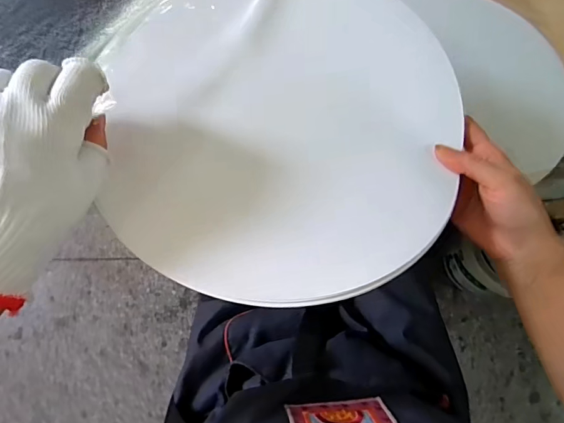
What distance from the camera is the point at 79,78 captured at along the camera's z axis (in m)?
0.245

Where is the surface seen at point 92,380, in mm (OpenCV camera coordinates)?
(-507, 452, 1154)

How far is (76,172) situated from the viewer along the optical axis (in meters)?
0.257

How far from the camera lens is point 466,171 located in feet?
1.073

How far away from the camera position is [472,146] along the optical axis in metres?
0.347

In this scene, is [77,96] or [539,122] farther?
[539,122]

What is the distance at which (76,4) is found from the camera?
1.305 feet

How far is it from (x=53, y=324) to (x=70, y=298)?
0.080m

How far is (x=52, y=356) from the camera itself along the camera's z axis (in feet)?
3.853

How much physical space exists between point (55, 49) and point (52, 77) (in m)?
0.173

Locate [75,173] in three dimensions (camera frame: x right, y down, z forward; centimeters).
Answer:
(-12.6, -2.4, 25.7)

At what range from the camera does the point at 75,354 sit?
117.1cm

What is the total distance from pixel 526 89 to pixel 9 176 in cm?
53.8

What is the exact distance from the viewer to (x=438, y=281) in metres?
1.233

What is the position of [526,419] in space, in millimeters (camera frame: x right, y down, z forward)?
(637, 537, 1066)

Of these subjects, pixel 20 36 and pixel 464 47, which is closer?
pixel 20 36

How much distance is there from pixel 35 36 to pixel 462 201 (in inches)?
16.84

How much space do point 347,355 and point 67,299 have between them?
99.4cm

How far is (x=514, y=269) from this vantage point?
0.333m

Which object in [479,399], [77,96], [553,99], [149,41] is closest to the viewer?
[77,96]

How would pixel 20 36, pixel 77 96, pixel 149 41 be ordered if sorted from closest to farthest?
pixel 77 96 < pixel 149 41 < pixel 20 36

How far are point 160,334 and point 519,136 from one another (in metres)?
1.037

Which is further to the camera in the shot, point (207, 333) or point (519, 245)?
point (207, 333)
